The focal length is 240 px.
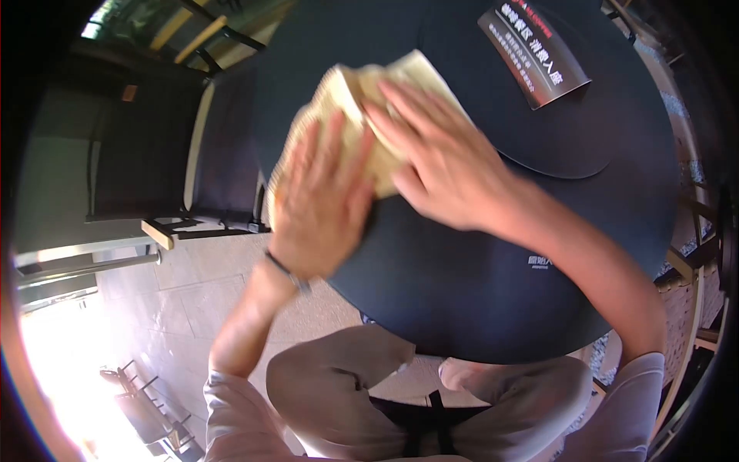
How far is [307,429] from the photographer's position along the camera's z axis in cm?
24.7

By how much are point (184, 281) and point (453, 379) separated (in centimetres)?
128.1

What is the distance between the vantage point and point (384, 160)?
0.23 m

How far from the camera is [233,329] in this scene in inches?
8.61

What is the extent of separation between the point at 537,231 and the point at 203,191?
2.379 ft

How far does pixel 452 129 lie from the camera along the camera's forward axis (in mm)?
196

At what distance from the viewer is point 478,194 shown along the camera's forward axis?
0.581 feet

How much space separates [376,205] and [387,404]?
1.996 feet

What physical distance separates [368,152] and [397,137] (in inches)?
1.42

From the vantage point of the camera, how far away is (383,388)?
72.9cm

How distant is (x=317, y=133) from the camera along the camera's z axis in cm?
23.8

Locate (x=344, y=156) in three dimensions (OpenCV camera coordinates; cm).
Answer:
(-3.1, -8.3, 23.0)

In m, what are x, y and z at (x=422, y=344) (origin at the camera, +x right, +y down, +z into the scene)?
(0.057, 0.129, 0.261)

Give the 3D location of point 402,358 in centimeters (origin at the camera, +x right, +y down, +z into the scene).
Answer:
(7.4, 32.6, 57.7)

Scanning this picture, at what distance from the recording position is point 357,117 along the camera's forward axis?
0.22 m

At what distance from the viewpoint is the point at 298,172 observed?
0.23m
